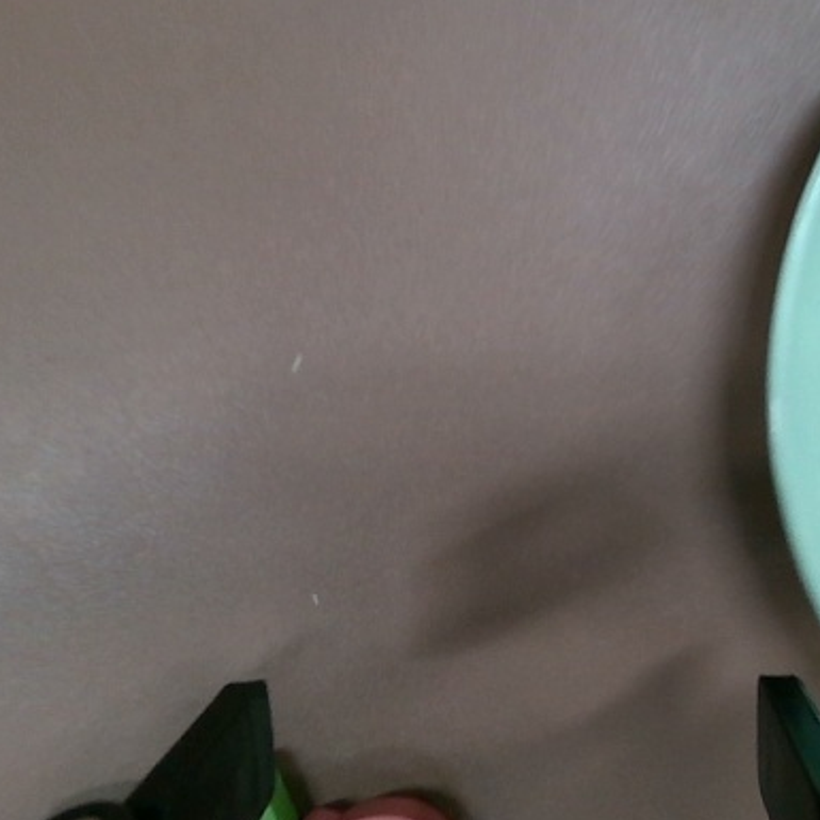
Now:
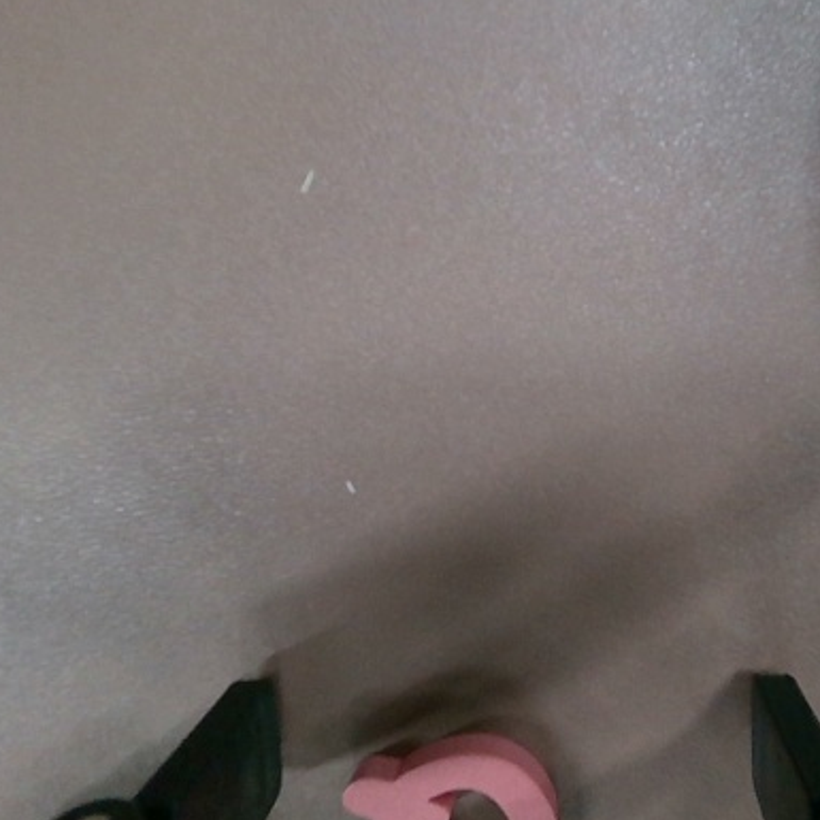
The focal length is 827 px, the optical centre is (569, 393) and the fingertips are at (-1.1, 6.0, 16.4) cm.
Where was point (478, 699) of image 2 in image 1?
[403, 769]
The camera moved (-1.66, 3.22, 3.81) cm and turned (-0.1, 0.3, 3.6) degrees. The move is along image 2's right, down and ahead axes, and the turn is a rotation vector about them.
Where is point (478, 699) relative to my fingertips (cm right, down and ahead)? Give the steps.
In image 1: (403, 769)
Lens distortion: small
Corrected for the turn = (403, 769) rotated by (0.1, -0.3, -3.6) degrees = (423, 777)
Disparity in y = 777 - 699 = 78 px
Pixels from centre = 777 - 393 = 384 px
Depth = (focal length × move down - pixels from centre × move ahead) / disparity = (827 × 3.22 - 384 × 3.81) / 78 = (2662.94 - 1463.04) / 78 = 1199.9 / 78 = 15.4 cm
Right of the camera = (x - centre x) × depth / focal length = (478 - 569) × 15.4 / 827 = -1.7 cm
Down from the camera = (y - centre y) × depth / focal length = (699 - 393) × 15.4 / 827 = 5.7 cm
Offset = (right, down, depth) - fingertips = (-1.7, 5.7, 15.4) - (-1.1, 6.0, 16.4) = (-0.6, -0.3, -1.0) cm
Between the fingers? yes
